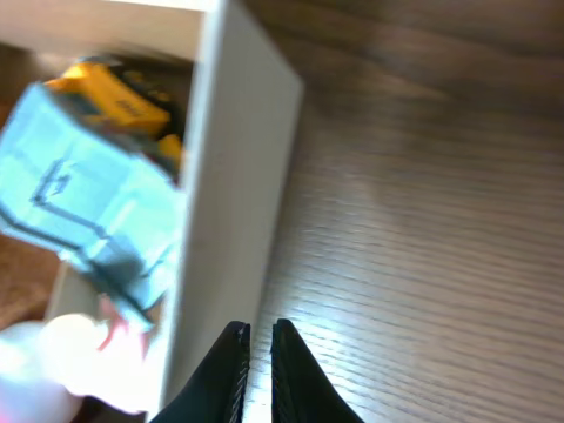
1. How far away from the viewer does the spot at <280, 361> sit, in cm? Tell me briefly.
From where the picture was taken, the spot at <280, 361> is about 7.5 centimetres away.
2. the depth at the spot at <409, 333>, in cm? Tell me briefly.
The spot at <409, 333> is at a depth of 17.4 centimetres.
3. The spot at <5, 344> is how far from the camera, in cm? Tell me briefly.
Looking through the camera, the spot at <5, 344> is about 15.0 centimetres away.
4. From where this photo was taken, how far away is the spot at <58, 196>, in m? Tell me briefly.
Looking through the camera, the spot at <58, 196> is about 0.120 metres away.
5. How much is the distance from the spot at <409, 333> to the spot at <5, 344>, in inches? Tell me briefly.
From the spot at <409, 333> to the spot at <5, 344> it is 6.8 inches.
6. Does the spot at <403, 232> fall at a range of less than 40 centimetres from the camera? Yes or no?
Yes.
